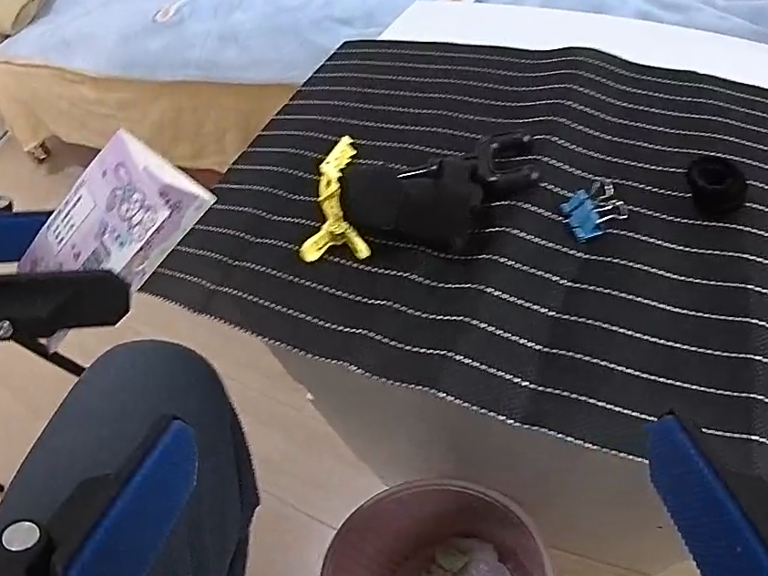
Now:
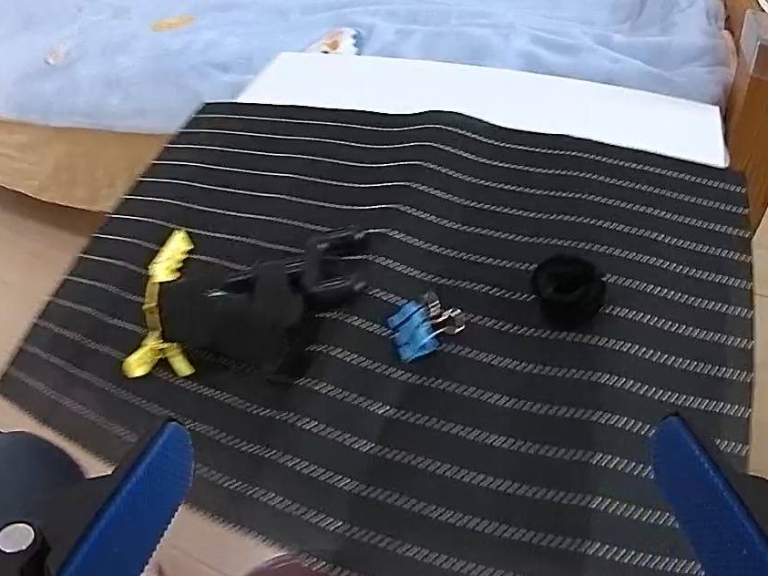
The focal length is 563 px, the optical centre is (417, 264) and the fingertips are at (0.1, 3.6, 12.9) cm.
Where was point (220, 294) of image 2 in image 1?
[406, 178]
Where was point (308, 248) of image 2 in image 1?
[479, 148]
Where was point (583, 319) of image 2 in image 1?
[730, 209]
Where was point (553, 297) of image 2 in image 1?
[706, 187]
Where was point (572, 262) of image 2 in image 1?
[717, 163]
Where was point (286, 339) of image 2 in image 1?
[470, 219]
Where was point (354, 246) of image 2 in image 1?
[522, 148]
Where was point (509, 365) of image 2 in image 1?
[671, 247]
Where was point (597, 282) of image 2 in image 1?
[740, 180]
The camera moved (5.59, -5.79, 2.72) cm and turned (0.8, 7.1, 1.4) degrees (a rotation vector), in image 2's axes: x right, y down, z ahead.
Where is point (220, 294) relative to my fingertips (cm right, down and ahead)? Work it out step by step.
Same point in image 1: (406, 178)
Lens distortion: too large to triangulate
Estimated depth ≈ 27.7 cm
Right of the camera ≈ -10.1 cm
Down from the camera ≈ 1.6 cm
From the fingertips = (right, down, depth) − fingertips = (-10.1, 1.6, 27.7) − (0.1, 3.6, 12.9) = (-10.2, -2.0, 14.8) cm
Between the fingers? no
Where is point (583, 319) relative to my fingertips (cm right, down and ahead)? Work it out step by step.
Same point in image 1: (730, 209)
Lens distortion: too large to triangulate
Estimated depth ≈ 27.2 cm
Right of the camera ≈ 8.3 cm
Down from the camera ≈ 2.8 cm
From the fingertips = (right, down, depth) − fingertips = (8.3, 2.8, 27.2) − (0.1, 3.6, 12.9) = (8.2, -0.8, 14.3) cm
Between the fingers? no
